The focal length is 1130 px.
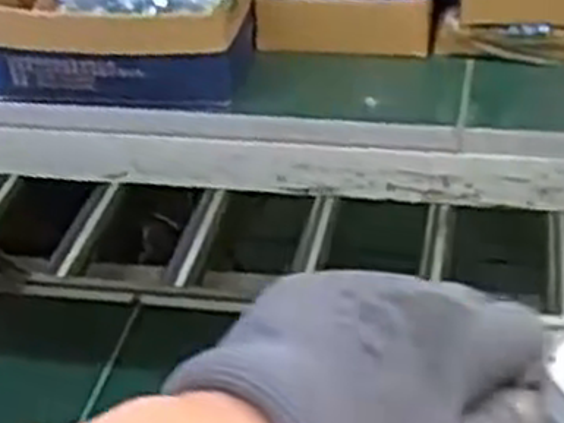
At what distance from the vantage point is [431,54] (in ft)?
2.77

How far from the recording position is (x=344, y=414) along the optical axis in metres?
0.30

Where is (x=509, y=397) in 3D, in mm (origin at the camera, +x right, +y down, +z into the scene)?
(73, 60, 361)

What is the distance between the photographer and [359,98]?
79.9 centimetres

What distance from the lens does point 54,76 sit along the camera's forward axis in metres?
0.80

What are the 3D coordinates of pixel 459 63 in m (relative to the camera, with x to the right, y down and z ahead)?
(0.128, -0.107, 0.826)

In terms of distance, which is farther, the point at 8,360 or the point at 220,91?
the point at 8,360

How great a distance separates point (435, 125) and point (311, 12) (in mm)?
152

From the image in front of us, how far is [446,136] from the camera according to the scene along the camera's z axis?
75.3 cm

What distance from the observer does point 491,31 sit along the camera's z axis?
810mm

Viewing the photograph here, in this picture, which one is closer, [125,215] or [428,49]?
[428,49]

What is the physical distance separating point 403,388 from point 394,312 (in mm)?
25

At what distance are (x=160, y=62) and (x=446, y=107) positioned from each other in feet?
0.65

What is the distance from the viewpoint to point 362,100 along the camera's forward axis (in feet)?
2.62

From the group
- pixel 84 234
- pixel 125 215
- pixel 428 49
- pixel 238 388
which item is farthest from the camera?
pixel 125 215

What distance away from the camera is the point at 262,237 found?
2128 millimetres

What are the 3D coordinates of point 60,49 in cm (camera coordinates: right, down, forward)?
(-15.3, -11.2, 78.1)

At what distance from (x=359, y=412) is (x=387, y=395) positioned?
1.1cm

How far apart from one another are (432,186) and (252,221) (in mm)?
1364

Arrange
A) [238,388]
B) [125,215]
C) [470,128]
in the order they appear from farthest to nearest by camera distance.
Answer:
[125,215]
[470,128]
[238,388]

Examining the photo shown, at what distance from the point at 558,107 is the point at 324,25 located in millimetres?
183

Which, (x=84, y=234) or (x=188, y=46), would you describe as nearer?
(x=188, y=46)

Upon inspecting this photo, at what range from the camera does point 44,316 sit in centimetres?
159.3
